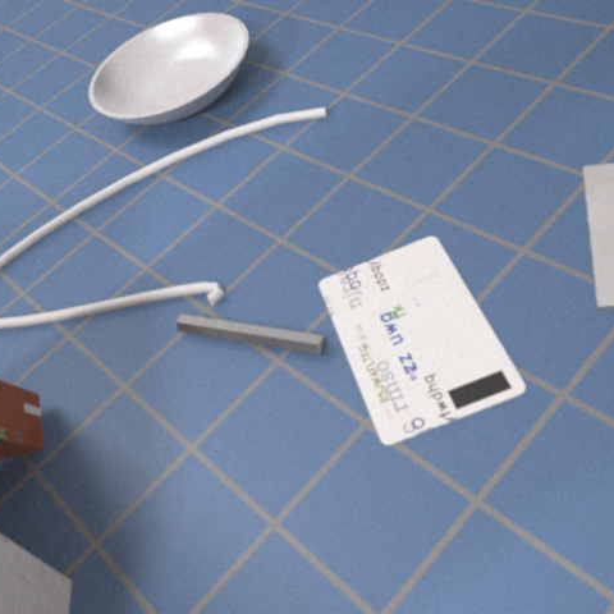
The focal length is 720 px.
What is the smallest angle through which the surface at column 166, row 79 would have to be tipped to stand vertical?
90 deg
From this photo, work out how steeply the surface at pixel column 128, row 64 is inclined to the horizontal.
49 deg
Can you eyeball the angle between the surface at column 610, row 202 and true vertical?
90 deg
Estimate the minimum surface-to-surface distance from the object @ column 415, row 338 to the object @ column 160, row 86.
14 cm
